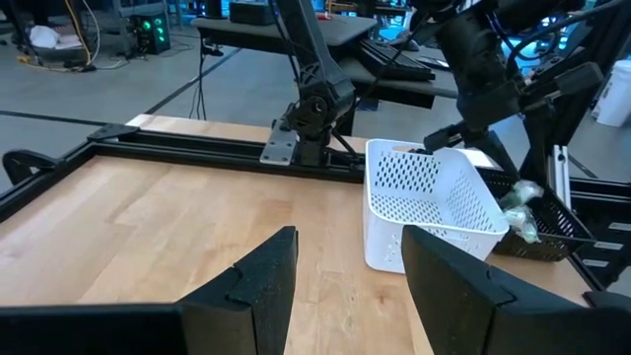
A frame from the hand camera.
| the white basket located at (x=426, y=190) left-right relation to gripper | right |
| jaw tips to the white basket forward along the approach axis | 37.2 cm |
